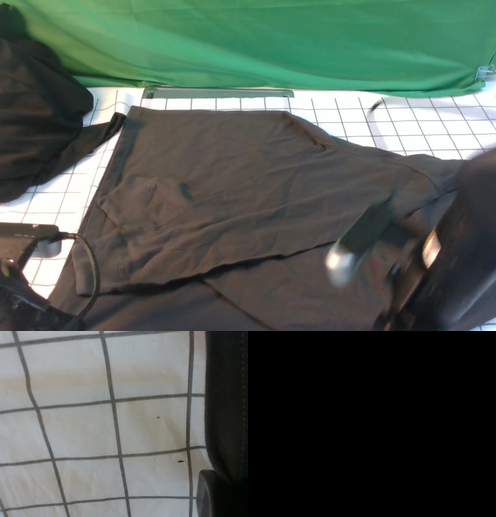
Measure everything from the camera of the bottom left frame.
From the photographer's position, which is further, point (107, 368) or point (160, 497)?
point (160, 497)

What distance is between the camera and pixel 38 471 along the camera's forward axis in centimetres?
17.2

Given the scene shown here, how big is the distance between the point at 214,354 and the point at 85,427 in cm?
9.0

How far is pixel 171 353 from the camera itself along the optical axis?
0.137 metres

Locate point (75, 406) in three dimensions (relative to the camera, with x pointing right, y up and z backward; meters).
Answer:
(-0.031, 0.012, -0.152)

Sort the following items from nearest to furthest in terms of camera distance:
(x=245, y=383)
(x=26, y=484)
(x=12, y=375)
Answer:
1. (x=245, y=383)
2. (x=12, y=375)
3. (x=26, y=484)

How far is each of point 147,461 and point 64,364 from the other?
86mm

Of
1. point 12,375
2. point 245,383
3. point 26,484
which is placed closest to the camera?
point 245,383

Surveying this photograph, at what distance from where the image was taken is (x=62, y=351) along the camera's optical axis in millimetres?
138

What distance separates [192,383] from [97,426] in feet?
0.223

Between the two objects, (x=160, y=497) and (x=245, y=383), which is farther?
(x=160, y=497)

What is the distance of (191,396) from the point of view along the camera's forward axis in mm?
148

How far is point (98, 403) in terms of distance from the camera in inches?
5.93

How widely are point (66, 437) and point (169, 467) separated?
0.076 metres

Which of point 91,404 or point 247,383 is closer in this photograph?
point 247,383

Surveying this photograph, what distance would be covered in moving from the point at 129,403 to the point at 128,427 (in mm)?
17

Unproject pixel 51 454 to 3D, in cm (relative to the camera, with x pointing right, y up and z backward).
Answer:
(-5.1, -2.1, -16.7)

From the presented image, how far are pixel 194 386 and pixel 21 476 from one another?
0.451ft

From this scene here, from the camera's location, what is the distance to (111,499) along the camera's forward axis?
0.181 m

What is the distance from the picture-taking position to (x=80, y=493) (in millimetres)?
180

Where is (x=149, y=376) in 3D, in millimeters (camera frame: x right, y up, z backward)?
(16, 29, -143)

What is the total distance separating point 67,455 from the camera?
0.167 meters

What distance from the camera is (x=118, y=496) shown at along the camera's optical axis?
0.592 feet
